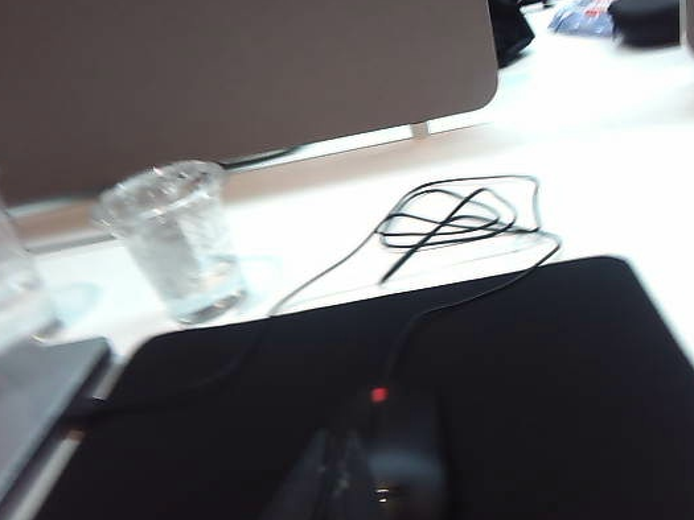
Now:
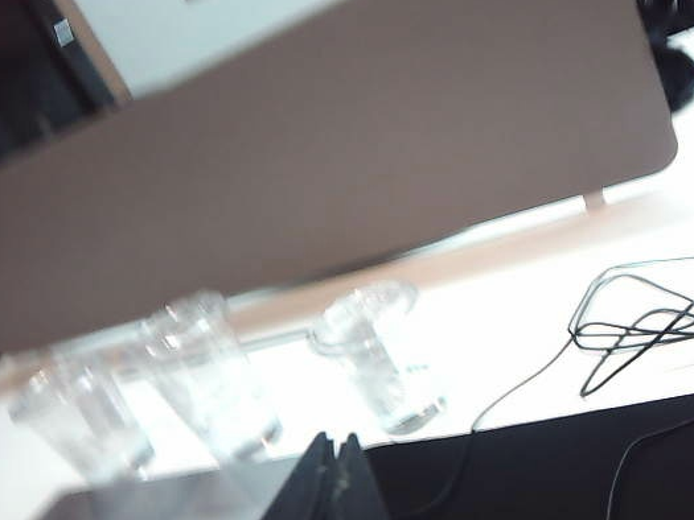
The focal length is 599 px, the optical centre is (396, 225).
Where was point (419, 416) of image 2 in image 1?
[217, 306]
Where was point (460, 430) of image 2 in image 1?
[257, 316]
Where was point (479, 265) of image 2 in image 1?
[302, 181]
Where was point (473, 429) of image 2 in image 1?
[271, 314]
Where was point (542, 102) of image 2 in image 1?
[378, 19]
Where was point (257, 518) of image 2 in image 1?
[13, 398]
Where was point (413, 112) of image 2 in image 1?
[245, 11]
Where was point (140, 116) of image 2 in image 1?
out of view
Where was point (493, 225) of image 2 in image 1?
[323, 148]
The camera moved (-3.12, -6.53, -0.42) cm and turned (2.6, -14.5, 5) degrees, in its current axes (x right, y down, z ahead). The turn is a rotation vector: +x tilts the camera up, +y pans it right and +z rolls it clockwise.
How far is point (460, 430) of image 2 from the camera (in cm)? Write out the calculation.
Match in image 1: (257, 316)
Lens distortion: small
With the camera's turn undone = (257, 316) rotated by (-2.6, 14.5, -5) degrees = (420, 347)
Shift in y = 347 - 430 = -83 px
Pixels from centre = 347 - 225 = 122 px
Depth = (focal length * move down - pixels from centre * move ahead) / shift = (599 * (-6.53) - 122 * (-0.42)) / (-83) = (-3911.47 - (-51.24)) / (-83) = -3860.23 / (-83) = 46.5 cm
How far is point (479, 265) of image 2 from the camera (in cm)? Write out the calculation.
Match in image 1: (302, 181)
Lens distortion: small
With the camera's turn undone = (302, 181) rotated by (-2.6, 14.5, -5) degrees = (452, 210)
Shift in y = 210 - 265 = -55 px
Pixels from centre = 210 - 225 = -15 px
Depth = (focal length * move down - pixels from centre * move ahead) / shift = (599 * (-6.53) - (-15) * (-0.42)) / (-55) = (-3911.47 - 6.3) / (-55) = -3917.77 / (-55) = 71.2 cm
